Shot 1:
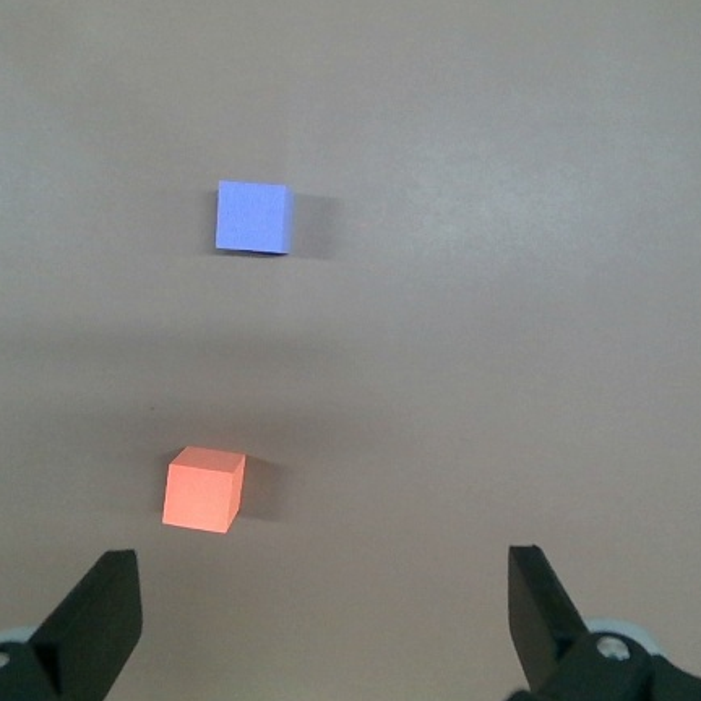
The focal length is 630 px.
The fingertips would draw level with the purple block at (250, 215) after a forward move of 41 centimeters.
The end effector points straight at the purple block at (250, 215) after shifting 9 centimeters left and 12 centimeters up.
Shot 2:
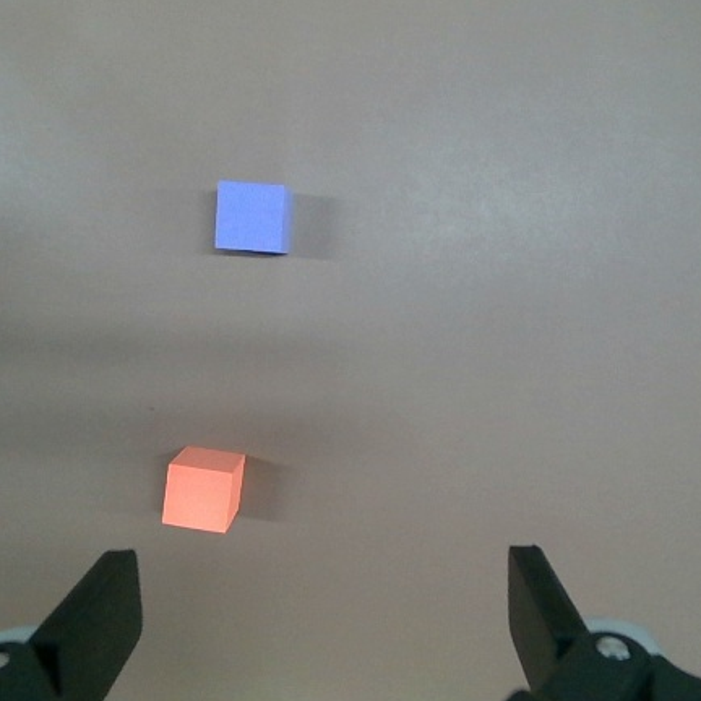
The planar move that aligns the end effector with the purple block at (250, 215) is 9 centimeters left and 12 centimeters up.
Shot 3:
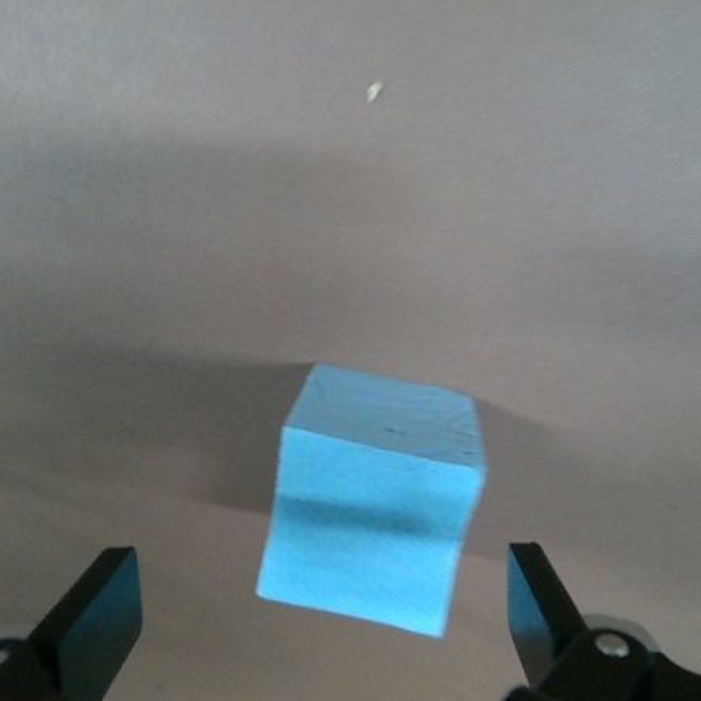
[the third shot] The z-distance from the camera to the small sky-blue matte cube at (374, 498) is 18 centimeters.
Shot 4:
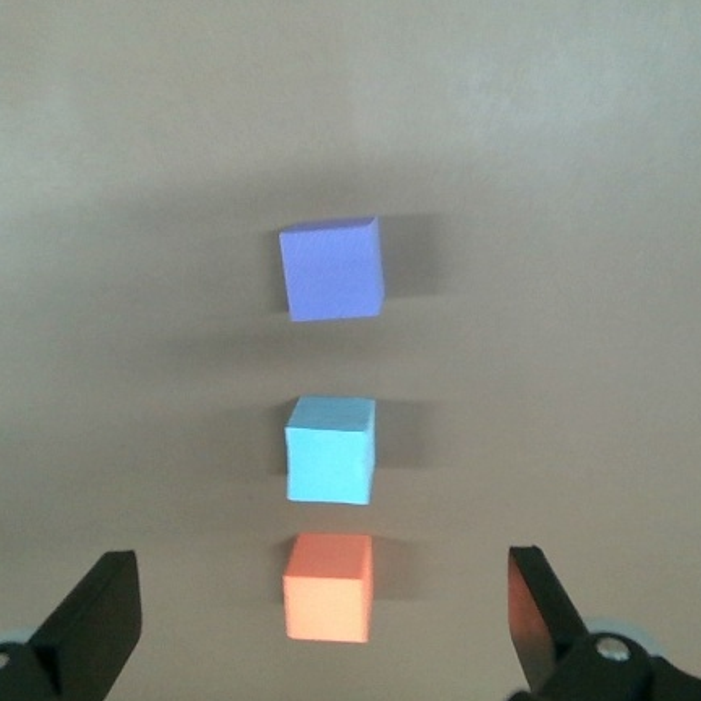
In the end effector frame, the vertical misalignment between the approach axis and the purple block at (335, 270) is 7 centimeters up.
